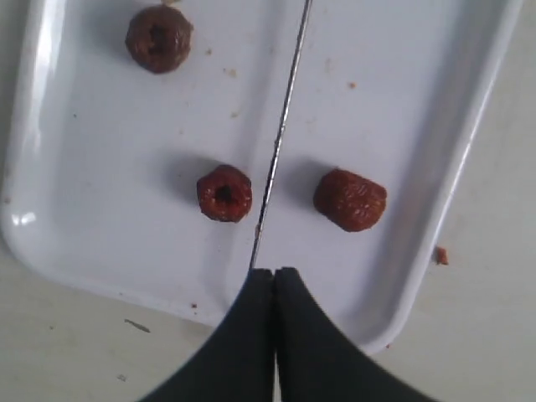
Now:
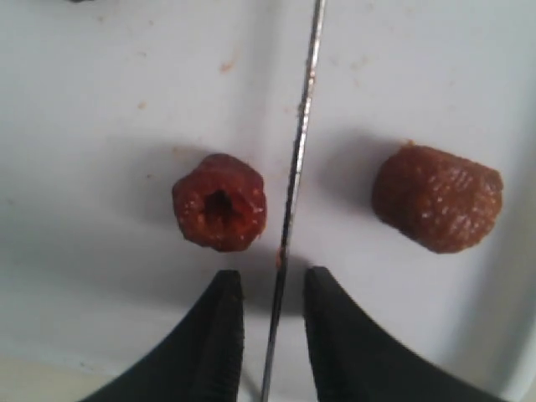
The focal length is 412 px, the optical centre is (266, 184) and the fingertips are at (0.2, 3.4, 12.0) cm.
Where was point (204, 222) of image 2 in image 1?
[215, 203]
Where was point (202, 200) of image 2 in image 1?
[214, 190]
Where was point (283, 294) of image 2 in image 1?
[258, 253]
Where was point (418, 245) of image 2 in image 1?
[336, 226]
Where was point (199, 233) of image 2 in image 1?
[212, 209]
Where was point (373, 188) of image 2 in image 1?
[314, 192]
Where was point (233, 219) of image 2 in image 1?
[232, 203]
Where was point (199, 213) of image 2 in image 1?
[213, 197]
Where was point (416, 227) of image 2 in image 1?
[335, 214]
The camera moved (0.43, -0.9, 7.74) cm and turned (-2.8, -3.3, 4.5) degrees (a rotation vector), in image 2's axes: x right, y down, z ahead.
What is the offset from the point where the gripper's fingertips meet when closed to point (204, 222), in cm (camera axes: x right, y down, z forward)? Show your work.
In image 1: (215, 203)
Lens distortion: small
With the camera's turn undone = (215, 203) rotated by (2.8, 3.3, -4.5) degrees = (240, 186)
Disparity in x = 240 - 204 = 36 px
Pixels from centre = 240 - 266 = -26 px
Depth = (focal length * move right - pixels from centre * move ahead) / disparity = (412 * 0.43 - (-26) * 7.74) / 36 = (177.16 - (-201.24)) / 36 = 378.4 / 36 = 10.5 cm
Right of the camera = (x - centre x) * depth / focal length = (204 - 266) * 10.5 / 412 = -1.6 cm
Down from the camera = (y - centre y) * depth / focal length = (222 - 184) * 10.5 / 412 = 1.0 cm
From the fingertips = (right, down, depth) - fingertips = (-1.6, 1.0, 10.5) - (0.2, 3.4, 12.0) = (-1.8, -2.4, -1.5) cm
Between the fingers? no
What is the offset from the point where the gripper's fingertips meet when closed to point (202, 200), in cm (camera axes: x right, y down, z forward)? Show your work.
In image 1: (214, 190)
Lens distortion: small
With the camera's turn undone = (214, 190) rotated by (2.8, 3.3, -4.5) degrees = (238, 173)
Disparity in x = 238 - 202 = 36 px
Pixels from centre = 238 - 266 = -28 px
Depth = (focal length * move right - pixels from centre * move ahead) / disparity = (412 * 0.43 - (-28) * 7.74) / 36 = (177.16 - (-216.72)) / 36 = 393.88 / 36 = 10.9 cm
Right of the camera = (x - centre x) * depth / focal length = (202 - 266) * 10.9 / 412 = -1.7 cm
Down from the camera = (y - centre y) * depth / focal length = (200 - 184) * 10.9 / 412 = 0.4 cm
From the fingertips = (right, down, depth) - fingertips = (-1.7, 0.4, 10.9) - (0.2, 3.4, 12.0) = (-1.9, -3.0, -1.1) cm
Between the fingers? no
